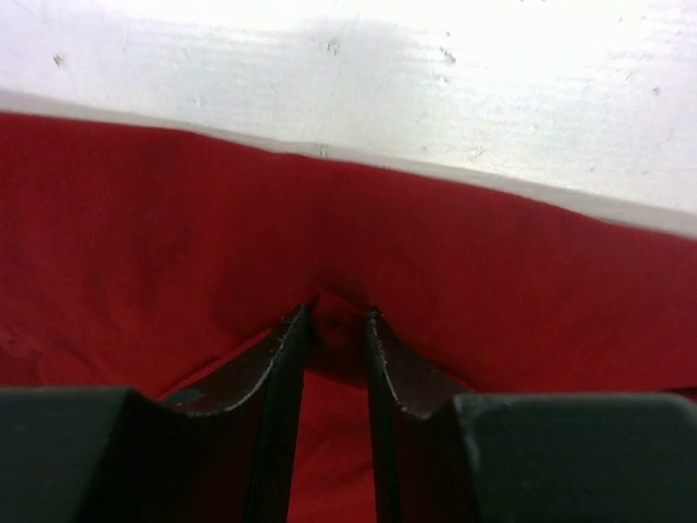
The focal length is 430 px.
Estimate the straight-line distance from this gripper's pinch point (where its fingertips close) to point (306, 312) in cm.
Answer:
1.3

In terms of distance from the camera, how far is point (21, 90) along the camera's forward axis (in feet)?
0.434

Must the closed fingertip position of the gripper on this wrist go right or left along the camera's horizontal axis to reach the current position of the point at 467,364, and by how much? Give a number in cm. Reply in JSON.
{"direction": "right", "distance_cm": 4.8}

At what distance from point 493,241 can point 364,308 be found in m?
0.049

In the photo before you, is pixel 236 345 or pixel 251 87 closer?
pixel 251 87

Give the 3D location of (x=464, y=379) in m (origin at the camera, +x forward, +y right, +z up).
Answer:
(0.152, 0.039, -0.041)

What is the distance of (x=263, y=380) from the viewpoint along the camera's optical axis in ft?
0.281

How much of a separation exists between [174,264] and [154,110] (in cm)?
4.9

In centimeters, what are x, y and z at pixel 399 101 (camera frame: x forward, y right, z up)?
(13.0, 1.3, 5.0)

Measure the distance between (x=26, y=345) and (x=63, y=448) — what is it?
0.161 meters

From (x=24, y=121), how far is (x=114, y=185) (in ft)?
0.105

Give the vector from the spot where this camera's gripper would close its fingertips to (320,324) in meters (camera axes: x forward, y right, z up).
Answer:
(0.000, -0.004, 0.004)

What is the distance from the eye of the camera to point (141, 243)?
0.137 meters

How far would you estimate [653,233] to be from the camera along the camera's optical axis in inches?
5.38

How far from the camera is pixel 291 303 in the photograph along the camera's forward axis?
147mm

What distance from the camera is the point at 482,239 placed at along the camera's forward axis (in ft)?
0.445

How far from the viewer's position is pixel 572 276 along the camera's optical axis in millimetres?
138

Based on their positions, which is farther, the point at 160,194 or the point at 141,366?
the point at 141,366

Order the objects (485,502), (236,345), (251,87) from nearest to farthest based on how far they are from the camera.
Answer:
(485,502), (251,87), (236,345)

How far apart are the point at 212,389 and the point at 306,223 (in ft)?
0.229

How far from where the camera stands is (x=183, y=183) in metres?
0.134

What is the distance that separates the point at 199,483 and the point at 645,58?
153 millimetres

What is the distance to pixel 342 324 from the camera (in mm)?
148

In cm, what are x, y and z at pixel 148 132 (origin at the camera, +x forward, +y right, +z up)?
(13.1, -6.5, 4.1)

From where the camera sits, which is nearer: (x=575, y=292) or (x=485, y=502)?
(x=485, y=502)

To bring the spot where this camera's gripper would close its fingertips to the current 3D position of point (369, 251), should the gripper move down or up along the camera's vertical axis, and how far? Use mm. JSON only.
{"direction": "up", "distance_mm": 29}

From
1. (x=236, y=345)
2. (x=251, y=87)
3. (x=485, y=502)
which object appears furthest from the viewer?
(x=236, y=345)
